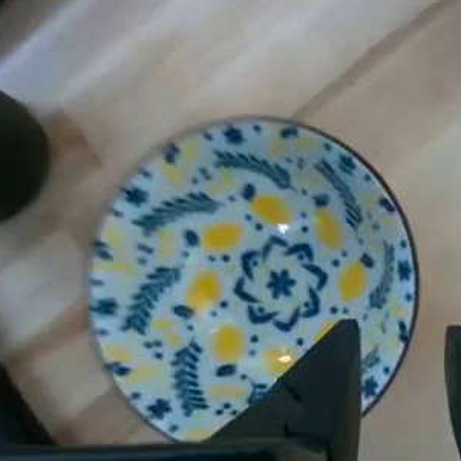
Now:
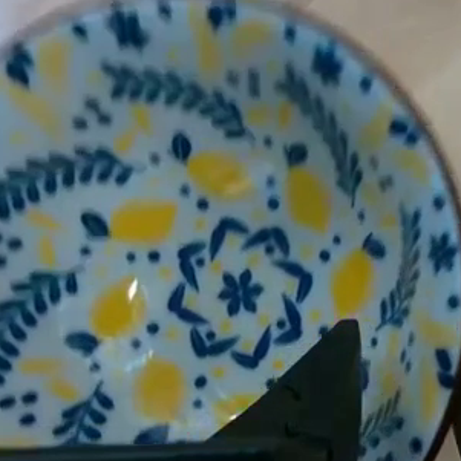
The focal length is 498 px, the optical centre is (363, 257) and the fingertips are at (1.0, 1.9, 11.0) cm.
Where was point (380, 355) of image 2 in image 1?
[369, 325]
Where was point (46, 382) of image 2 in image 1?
[165, 334]
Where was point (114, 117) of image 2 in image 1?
[213, 176]
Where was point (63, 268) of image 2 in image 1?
[173, 265]
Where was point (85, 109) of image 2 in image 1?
[198, 173]
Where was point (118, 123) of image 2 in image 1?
[215, 179]
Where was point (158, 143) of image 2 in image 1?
[235, 189]
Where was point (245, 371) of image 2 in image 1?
[282, 333]
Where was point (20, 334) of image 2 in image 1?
[151, 305]
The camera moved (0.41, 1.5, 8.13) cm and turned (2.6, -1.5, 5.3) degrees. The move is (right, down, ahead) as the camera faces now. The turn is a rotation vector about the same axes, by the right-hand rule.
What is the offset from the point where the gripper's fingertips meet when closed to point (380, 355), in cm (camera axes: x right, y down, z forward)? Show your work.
Match in image 1: (369, 325)
Lens distortion: small
With the camera's turn undone = (369, 325) rotated by (-2.6, 1.5, -5.3) degrees = (389, 347)
Parallax in x = 389 - 380 = 9 px, too small to triangulate
Estimated depth ≈ 11.8 cm
Right of the camera = (x - centre x) · depth / focal length = (380 - 363) · 11.8 / 498 = 0.4 cm
Down from the camera = (y - centre y) · depth / focal length = (355 - 257) · 11.8 / 498 = 2.3 cm
From the fingertips = (right, down, depth) - fingertips = (0.4, 2.3, 11.8) - (1.0, 1.9, 11.0) = (-0.6, 0.4, 0.8) cm
Between the fingers? maybe
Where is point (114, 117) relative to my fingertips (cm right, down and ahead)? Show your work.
Match in image 1: (213, 176)
Lens distortion: small
With the camera's turn undone = (213, 176) rotated by (-2.6, 1.5, -5.3) degrees = (222, 213)
Parallax in x = 222 - 114 = 108 px
Pixels from centre = 222 - 363 = -141 px
Depth = (focal length · move right - pixels from centre · move ahead) / parallax = (498 · 0.41 - (-141) · 8.13) / 108 = (204.18 - (-1146.33)) / 108 = 1350.51 / 108 = 12.5 cm
Right of the camera = (x - centre x) · depth / focal length = (114 - 363) · 12.5 / 498 = -6.2 cm
Down from the camera = (y - centre y) · depth / focal length = (117 - 257) · 12.5 / 498 = -3.5 cm
From the fingertips = (right, down, depth) - fingertips = (-6.2, -3.5, 12.5) - (1.0, 1.9, 11.0) = (-7.2, -5.4, 1.5) cm
Between the fingers? no
